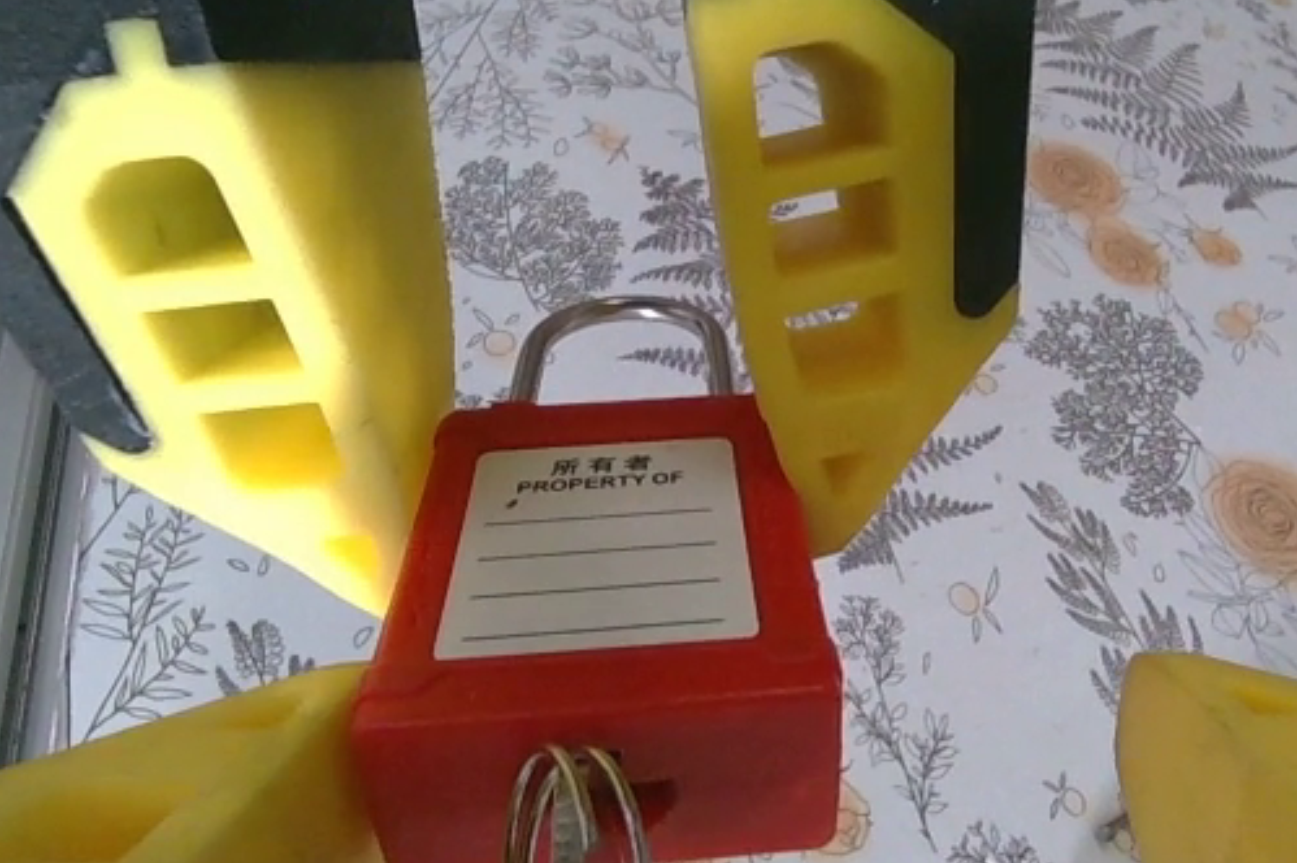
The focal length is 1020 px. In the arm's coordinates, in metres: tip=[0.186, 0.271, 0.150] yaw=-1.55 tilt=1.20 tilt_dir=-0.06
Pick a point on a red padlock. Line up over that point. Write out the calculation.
Red padlock: at (593, 622)
Where the gripper would land: (766, 708)
Gap right in the image ~ -0.017 m
Gap up in the image ~ 0.001 m
Image right, in the arm's axes = (cos(yaw), sin(yaw)) = (cos(-1.55), sin(-1.55)) = (0.021, -1.000)
Image up, in the arm's axes = (-sin(yaw), cos(yaw)) = (1.000, 0.021)
Move = gap right * image right + gap up * image up = -0.017 * (0.021, -1.000) + 0.001 * (1.000, 0.021) = (0.001, 0.017) m
New position = tip + move = (0.186, 0.271) + (0.001, 0.017) = (0.187, 0.288) m
Distance to move = sqrt(0.001**2 + 0.017**2) = 0.017 m
Lined up already (within 0.02 m)? 0.017 < 0.02, so yes
